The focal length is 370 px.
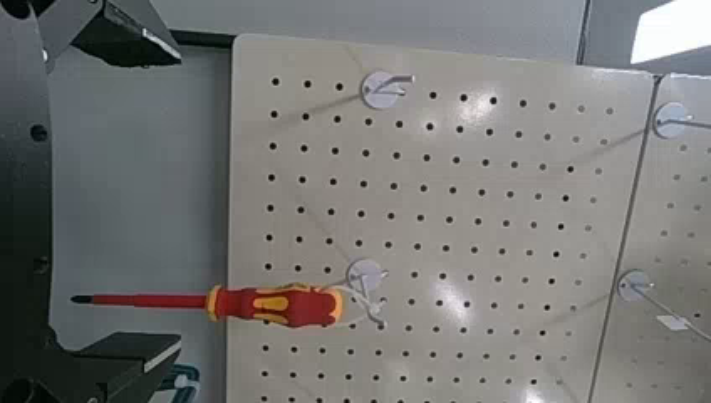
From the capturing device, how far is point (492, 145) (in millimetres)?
348

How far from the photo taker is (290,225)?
35.1 cm

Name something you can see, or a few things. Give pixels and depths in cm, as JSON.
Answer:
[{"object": "red-yellow screwdriver", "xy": [252, 304], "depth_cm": 26.9}, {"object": "pegboard", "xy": [487, 202], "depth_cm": 35.6}]

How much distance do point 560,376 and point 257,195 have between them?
1.240 feet

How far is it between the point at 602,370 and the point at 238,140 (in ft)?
1.492

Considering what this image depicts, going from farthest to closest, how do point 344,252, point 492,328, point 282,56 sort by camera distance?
point 492,328, point 344,252, point 282,56

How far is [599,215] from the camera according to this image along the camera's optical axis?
1.202 feet

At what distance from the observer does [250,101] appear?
0.330 meters

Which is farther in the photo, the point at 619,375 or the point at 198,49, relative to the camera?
the point at 619,375

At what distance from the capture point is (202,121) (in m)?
0.357

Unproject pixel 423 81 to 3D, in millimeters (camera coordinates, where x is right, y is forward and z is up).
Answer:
(60, 335, 115)

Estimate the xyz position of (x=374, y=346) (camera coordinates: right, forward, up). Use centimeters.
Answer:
(1.8, 37.7, -14.6)

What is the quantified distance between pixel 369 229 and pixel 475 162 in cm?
12.0

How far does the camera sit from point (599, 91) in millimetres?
346

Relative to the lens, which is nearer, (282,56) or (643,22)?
(282,56)

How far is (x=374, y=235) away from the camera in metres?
0.356

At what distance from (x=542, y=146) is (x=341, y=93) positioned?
20.0 centimetres

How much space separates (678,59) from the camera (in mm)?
365
